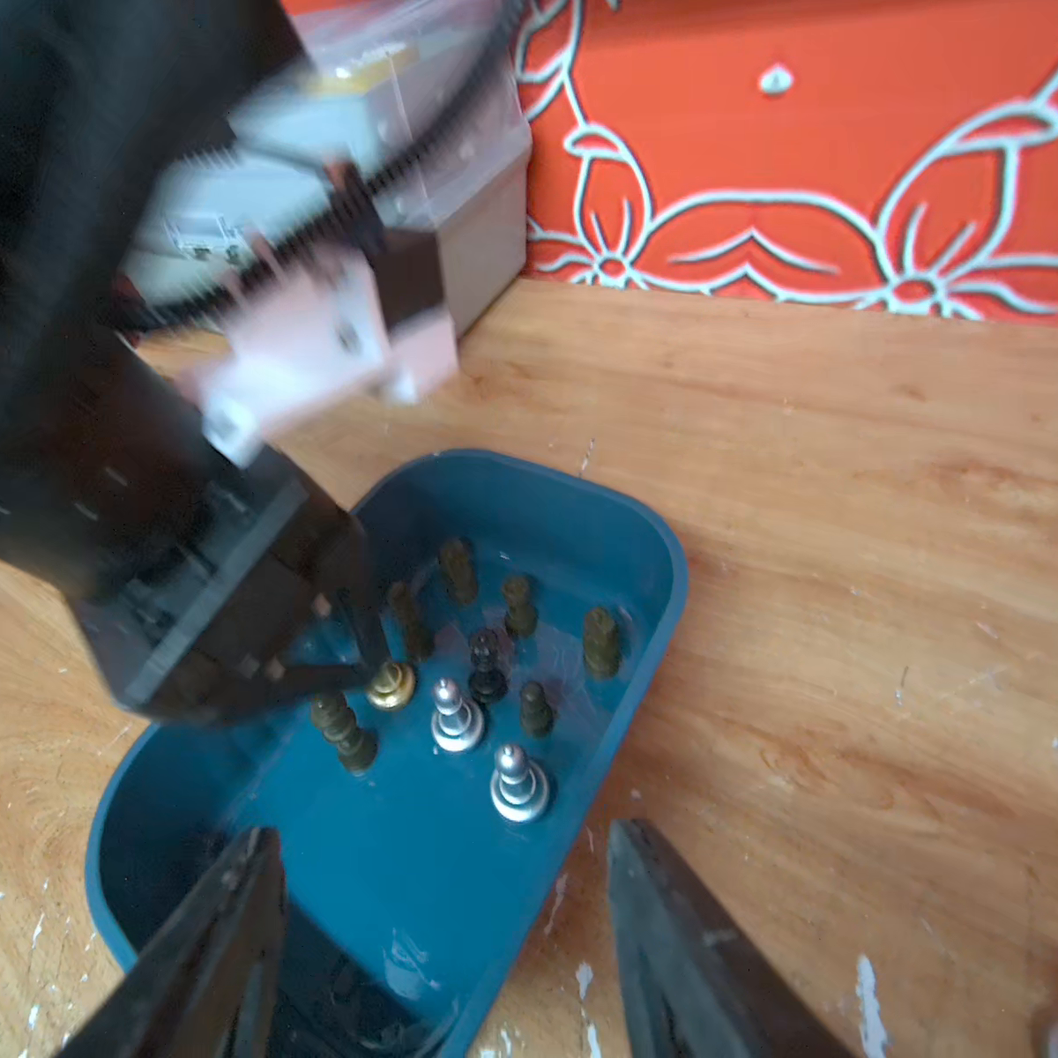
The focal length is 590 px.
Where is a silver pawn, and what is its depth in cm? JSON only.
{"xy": [518, 777], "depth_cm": 24.5}
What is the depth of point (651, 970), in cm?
8.0
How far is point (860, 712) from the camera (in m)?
0.255
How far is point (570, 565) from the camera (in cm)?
32.4
